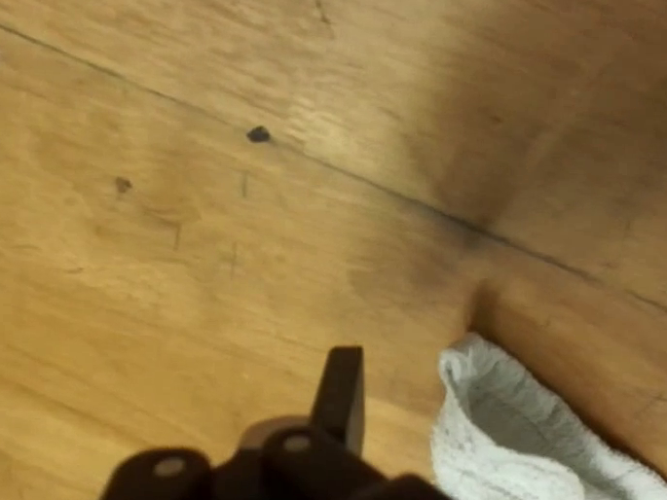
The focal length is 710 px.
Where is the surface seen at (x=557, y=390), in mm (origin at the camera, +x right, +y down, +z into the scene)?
(67, 42, 206)

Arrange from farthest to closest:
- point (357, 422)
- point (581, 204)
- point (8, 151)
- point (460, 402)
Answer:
point (8, 151) → point (460, 402) → point (581, 204) → point (357, 422)

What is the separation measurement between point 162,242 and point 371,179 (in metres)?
0.07

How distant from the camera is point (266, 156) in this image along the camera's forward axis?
0.619 feet

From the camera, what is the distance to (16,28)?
189 millimetres

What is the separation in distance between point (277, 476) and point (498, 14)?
10.3 centimetres

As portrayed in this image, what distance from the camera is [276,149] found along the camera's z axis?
187 millimetres

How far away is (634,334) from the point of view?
18.6cm

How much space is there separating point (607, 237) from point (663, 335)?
0.04 metres

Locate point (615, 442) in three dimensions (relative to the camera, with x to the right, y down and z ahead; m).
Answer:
(0.087, 0.060, 0.211)

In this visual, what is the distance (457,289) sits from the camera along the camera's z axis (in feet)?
0.64

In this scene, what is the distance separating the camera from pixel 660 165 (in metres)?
0.16

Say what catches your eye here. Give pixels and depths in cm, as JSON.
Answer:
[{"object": "cloth", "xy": [507, 465], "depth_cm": 20.2}]

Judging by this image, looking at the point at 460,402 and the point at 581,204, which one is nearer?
the point at 581,204

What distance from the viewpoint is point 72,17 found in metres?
0.18

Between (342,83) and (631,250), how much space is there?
0.08 m

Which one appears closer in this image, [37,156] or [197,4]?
[197,4]

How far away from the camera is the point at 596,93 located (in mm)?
153
